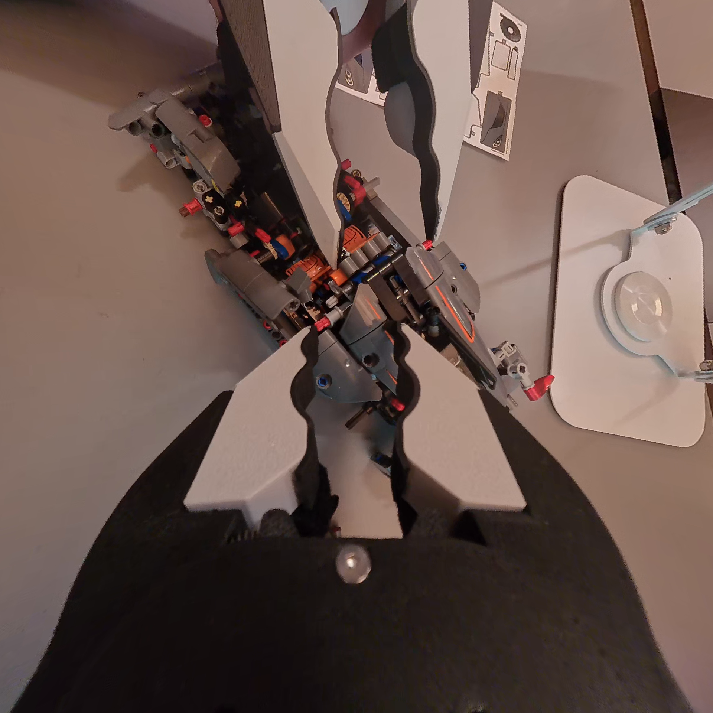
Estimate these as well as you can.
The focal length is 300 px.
So how far away from us is the spot at <377, 447> in this picture in cm?
Answer: 20.3 cm.
Which one is more in the foreground, the spot at <84, 487> or the spot at <194, 433>?
Answer: The spot at <194, 433>.
What's the distance from my viewpoint to the spot at <397, 279> in cm?
Answer: 15.5 cm.
Need to know if the spot at <19, 161> is further from the camera than the spot at <648, 6>. (Y/N)
Answer: N.
How distant is the spot at <615, 84> from the spot at <648, 6> in cm?
Answer: 13.0 cm.
What distance separates the spot at <615, 84> from the camera in cm?
Answer: 30.2 cm.
